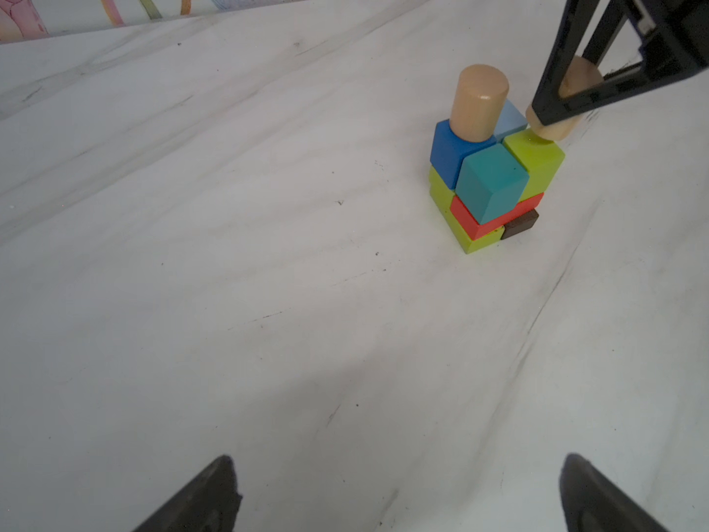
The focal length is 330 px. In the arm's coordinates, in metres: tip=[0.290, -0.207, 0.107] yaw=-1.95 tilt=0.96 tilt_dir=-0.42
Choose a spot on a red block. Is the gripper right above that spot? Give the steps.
Red block: pixel (474, 230)
Going straight down, the gripper lands at: (387, 477)
Gap right in the image: about 0.058 m
Gap up in the image: about 0.137 m
Image right, in the arm's axes = (cos(yaw), sin(yaw)) = (cos(-1.95), sin(-1.95)) = (-0.370, -0.929)
Image up, in the arm's axes = (-sin(yaw), cos(yaw)) = (0.929, -0.370)
Move = gap right * image right + gap up * image up = 0.058 * (-0.370, -0.929) + 0.137 * (0.929, -0.370) = (0.106, -0.105) m
Goal = tip + move = (0.290, -0.207) + (0.106, -0.105) = (0.396, -0.312) m
Length of the move = sqrt(0.106^2 + (-0.105)^2) = 0.149 m
Lined up (within 0.02 m)? 0.149 >= 0.02, so no
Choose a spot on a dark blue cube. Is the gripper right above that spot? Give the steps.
Dark blue cube: pixel (448, 150)
Going straight down, the gripper lands at: (387, 477)
Gap right in the image: about 0.038 m
Gap up in the image: about 0.175 m
Image right, in the arm's axes = (cos(yaw), sin(yaw)) = (cos(-1.95), sin(-1.95)) = (-0.370, -0.929)
Image up, in the arm's axes = (-sin(yaw), cos(yaw)) = (0.929, -0.370)
Move = gap right * image right + gap up * image up = 0.038 * (-0.370, -0.929) + 0.175 * (0.929, -0.370) = (0.149, -0.100) m
Goal = tip + move = (0.290, -0.207) + (0.149, -0.100) = (0.439, -0.307) m
Length of the move = sqrt(0.149^2 + (-0.100)^2) = 0.179 m
Lined up (within 0.02 m)? 0.179 >= 0.02, so no
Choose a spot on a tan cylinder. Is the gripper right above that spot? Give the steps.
Tan cylinder: pixel (481, 84)
Going straight down, the gripper lands at: (387, 477)
Gap right in the image: about 0.051 m
Gap up in the image: about 0.184 m
Image right, in the arm's axes = (cos(yaw), sin(yaw)) = (cos(-1.95), sin(-1.95)) = (-0.370, -0.929)
Image up, in the arm's axes = (-sin(yaw), cos(yaw)) = (0.929, -0.370)
Move = gap right * image right + gap up * image up = 0.051 * (-0.370, -0.929) + 0.184 * (0.929, -0.370) = (0.152, -0.115) m
Goal = tip + move = (0.290, -0.207) + (0.152, -0.115) = (0.442, -0.322) m
Length of the move = sqrt(0.152^2 + (-0.115)^2) = 0.191 m
Lined up (within 0.02 m)? 0.191 >= 0.02, so no
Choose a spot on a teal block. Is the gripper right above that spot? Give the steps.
Teal block: pixel (494, 177)
Going straight down, the gripper lands at: (387, 477)
Gap right in the image: about 0.063 m
Gap up in the image: about 0.148 m
Image right, in the arm's axes = (cos(yaw), sin(yaw)) = (cos(-1.95), sin(-1.95)) = (-0.370, -0.929)
Image up, in the arm's axes = (-sin(yaw), cos(yaw)) = (0.929, -0.370)
Move = gap right * image right + gap up * image up = 0.063 * (-0.370, -0.929) + 0.148 * (0.929, -0.370) = (0.114, -0.113) m
Goal = tip + move = (0.290, -0.207) + (0.114, -0.113) = (0.404, -0.320) m
Length of the move = sqrt(0.114^2 + (-0.113)^2) = 0.161 m
Lined up (within 0.02 m)? 0.161 >= 0.02, so no
